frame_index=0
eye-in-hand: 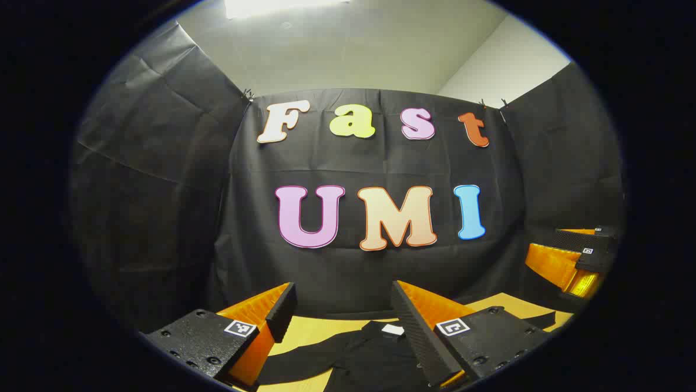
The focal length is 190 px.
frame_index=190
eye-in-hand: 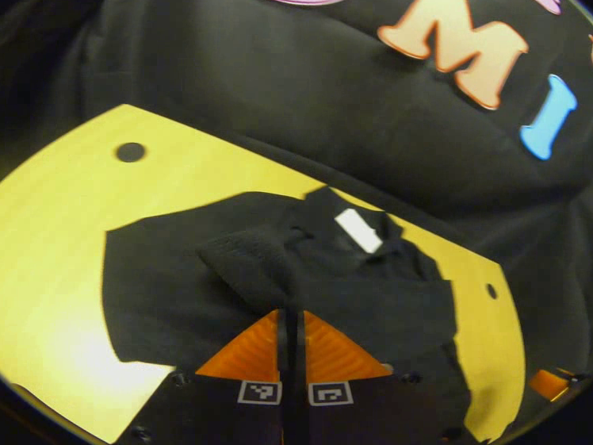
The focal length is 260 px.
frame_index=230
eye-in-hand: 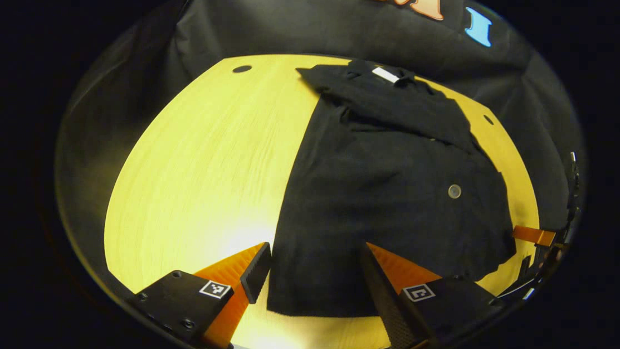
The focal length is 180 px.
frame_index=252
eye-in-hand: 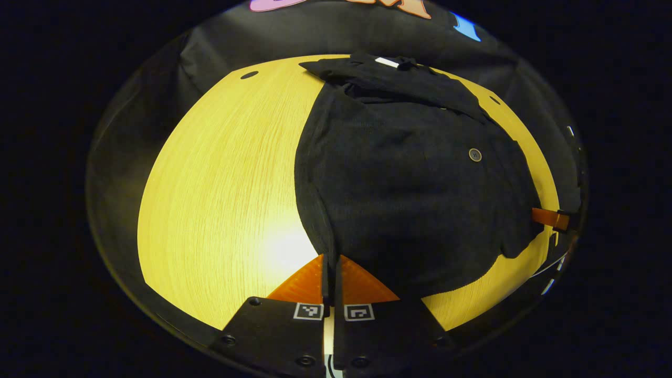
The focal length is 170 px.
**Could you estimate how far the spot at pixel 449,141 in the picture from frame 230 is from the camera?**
about 21.6 cm

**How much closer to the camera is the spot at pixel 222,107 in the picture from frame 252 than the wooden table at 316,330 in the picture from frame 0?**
24.2 cm

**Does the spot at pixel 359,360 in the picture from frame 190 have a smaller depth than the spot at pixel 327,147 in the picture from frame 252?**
yes

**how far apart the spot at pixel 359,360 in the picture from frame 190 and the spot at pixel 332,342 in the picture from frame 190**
about 2.1 cm

